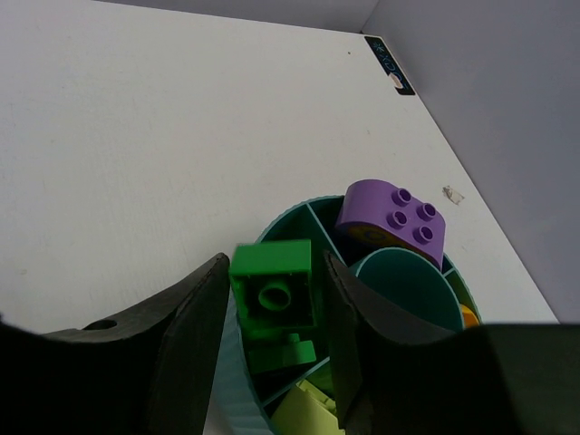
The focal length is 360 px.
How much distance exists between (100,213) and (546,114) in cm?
43.2

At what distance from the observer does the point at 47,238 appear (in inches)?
8.68

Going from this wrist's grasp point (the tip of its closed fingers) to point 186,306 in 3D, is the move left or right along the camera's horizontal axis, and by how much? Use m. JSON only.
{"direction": "left", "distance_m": 0.020}

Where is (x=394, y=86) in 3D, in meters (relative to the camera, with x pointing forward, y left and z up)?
(0.474, -0.140, 0.183)

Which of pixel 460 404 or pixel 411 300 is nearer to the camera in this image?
pixel 460 404

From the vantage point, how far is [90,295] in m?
0.216

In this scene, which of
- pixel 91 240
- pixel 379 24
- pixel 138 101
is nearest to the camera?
pixel 91 240

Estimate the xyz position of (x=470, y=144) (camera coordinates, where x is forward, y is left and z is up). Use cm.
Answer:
(44.1, -22.6, 9.8)

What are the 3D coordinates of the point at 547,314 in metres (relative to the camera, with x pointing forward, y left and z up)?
(0.383, -0.281, -0.100)

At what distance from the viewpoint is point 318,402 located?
148 millimetres

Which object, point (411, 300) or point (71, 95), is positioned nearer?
point (411, 300)

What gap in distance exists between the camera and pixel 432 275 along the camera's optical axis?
17.7 cm

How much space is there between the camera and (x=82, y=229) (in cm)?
23.2

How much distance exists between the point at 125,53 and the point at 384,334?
34.4 cm

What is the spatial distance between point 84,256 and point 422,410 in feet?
0.756

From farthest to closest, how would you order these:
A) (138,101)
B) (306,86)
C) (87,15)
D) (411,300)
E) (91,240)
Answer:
(306,86)
(87,15)
(138,101)
(91,240)
(411,300)

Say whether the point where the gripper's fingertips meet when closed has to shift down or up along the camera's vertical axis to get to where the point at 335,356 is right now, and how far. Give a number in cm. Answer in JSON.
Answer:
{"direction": "down", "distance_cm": 2.5}

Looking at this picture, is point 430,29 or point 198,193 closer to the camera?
point 198,193

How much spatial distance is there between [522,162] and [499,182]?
0.033 meters

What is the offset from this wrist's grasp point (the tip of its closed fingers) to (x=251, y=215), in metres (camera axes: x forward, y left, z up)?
(0.140, 0.025, 0.023)

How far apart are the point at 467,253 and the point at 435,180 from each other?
0.091 m

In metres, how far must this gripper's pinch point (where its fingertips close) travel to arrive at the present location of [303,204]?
0.052

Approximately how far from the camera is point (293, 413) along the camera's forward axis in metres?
0.144

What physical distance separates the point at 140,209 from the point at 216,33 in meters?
0.231

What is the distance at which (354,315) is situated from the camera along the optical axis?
3.36 inches

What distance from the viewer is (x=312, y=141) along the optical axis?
1.179 ft

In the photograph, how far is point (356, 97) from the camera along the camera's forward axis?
16.84 inches
